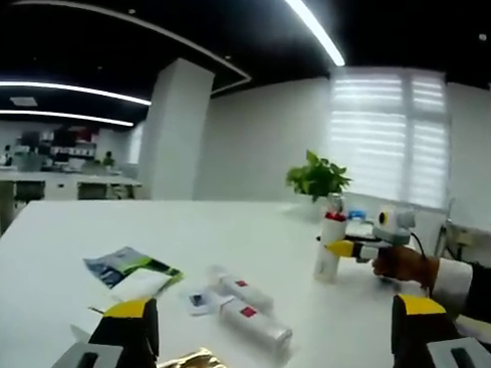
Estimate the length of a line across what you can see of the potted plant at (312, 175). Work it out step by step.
Physical size ≈ 29.0 cm
Edge pixels: (297, 167), (341, 191)
Size in the image = √((341 - 297)² + (191 - 167)²) = 50 px
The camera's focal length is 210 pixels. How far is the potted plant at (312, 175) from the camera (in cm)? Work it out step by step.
Depth = focal length · physical size / size in the image = 210 · 29.0 / 50 = 121.8 cm
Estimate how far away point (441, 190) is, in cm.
183.8
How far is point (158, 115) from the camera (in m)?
2.487
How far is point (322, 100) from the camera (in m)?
2.638
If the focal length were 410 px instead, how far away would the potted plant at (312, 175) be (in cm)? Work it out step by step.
Depth = focal length · physical size / size in the image = 410 · 29.0 / 50 = 237.8 cm
